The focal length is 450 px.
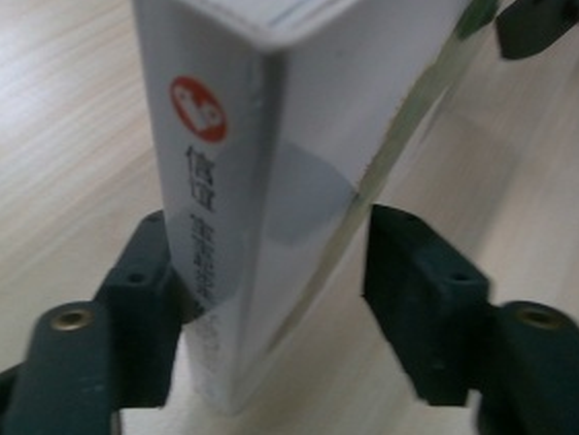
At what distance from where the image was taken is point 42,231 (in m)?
0.158

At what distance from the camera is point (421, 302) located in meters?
0.080

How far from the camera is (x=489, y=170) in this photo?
0.206 m

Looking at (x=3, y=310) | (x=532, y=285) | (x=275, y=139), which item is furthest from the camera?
(x=532, y=285)

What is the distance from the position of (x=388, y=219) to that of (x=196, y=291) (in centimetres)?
4.3

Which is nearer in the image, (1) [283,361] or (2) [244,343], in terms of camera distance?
(2) [244,343]

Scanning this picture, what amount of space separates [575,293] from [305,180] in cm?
15.6

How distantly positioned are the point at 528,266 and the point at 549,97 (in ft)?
0.354

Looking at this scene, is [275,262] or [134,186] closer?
[275,262]

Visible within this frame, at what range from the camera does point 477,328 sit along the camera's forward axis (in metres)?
0.076

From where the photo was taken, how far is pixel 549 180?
20.6cm

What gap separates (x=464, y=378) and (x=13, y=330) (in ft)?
0.436

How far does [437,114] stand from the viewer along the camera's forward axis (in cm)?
22.1

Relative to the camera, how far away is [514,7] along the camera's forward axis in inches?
5.81

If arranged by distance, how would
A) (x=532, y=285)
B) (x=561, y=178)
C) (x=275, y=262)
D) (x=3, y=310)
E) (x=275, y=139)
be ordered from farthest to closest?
(x=561, y=178)
(x=532, y=285)
(x=3, y=310)
(x=275, y=262)
(x=275, y=139)

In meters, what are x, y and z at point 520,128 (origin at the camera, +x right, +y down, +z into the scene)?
(0.107, -0.042, 0.223)

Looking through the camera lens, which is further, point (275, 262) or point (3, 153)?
point (3, 153)

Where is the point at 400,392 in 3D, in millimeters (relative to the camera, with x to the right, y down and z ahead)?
(34, 55, 145)

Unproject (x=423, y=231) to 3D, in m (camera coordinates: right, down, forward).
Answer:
(0.026, 0.003, 0.090)

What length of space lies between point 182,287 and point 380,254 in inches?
1.63

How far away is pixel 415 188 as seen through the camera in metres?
0.194

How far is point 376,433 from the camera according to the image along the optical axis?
136 mm

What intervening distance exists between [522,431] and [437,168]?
149 millimetres
